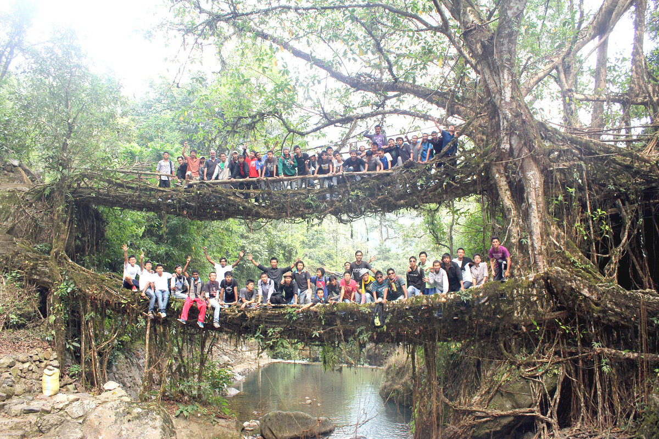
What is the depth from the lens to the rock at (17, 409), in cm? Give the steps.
Edges: (7, 411), (26, 405)
Physical span parallel to the image plane: about 38.1 cm
Span in the image = sqrt((26 - 7)^2 + (411 - 405)^2) = 20 px
Focal length: about 460 px
Distance from the camera = focal length * physical span / span in the image = 460 * 38.1 / 20 = 876.3 cm
